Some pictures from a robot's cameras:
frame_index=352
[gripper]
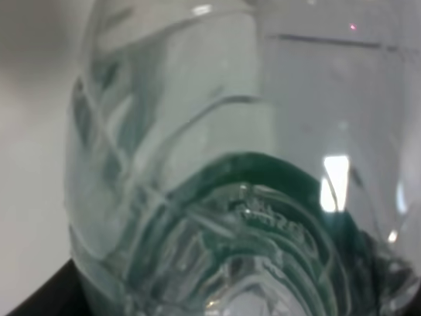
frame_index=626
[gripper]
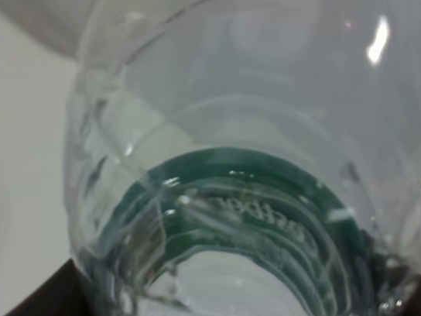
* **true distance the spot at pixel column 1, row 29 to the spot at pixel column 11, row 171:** 4 inches
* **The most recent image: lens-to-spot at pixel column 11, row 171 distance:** 12 inches
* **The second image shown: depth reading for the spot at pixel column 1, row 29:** 13 inches
